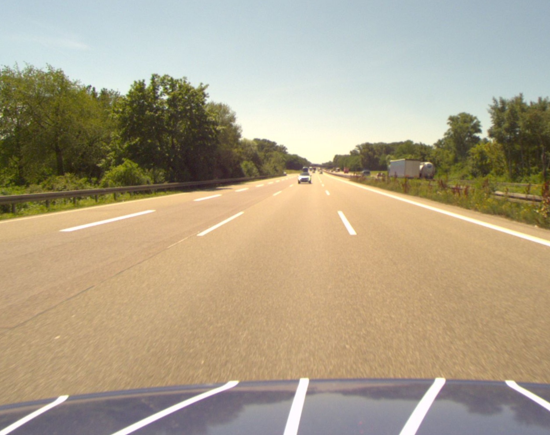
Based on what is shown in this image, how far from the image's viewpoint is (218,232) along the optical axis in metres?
11.3

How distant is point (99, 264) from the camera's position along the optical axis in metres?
7.89

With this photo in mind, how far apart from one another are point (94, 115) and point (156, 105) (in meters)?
12.8

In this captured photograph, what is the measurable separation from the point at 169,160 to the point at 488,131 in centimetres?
4914

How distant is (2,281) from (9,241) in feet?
14.9

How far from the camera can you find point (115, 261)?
8039mm

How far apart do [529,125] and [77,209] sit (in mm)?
53030

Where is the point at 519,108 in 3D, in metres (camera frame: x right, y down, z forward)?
(35.41, -15.66, 54.03)

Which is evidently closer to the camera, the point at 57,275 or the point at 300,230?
the point at 57,275

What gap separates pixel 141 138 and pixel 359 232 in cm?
3366

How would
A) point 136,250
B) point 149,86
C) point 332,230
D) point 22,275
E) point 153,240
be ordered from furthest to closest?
1. point 149,86
2. point 332,230
3. point 153,240
4. point 136,250
5. point 22,275

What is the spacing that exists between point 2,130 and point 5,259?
53.4 m

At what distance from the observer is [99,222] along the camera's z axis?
47.4 feet

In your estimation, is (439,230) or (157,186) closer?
(439,230)

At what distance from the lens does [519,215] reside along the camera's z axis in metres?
12.7

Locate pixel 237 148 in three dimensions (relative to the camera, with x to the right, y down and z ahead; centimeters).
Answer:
(-598, -1197, 6805)

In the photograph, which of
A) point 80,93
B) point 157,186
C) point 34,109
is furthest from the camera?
point 80,93

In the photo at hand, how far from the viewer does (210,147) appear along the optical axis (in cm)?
4200

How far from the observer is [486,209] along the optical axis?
14.2 m

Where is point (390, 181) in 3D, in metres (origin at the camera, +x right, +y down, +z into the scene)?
(11.44, -3.50, 38.13)

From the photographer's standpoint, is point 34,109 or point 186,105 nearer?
point 186,105

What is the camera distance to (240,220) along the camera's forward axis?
559 inches

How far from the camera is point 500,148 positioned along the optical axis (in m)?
69.3
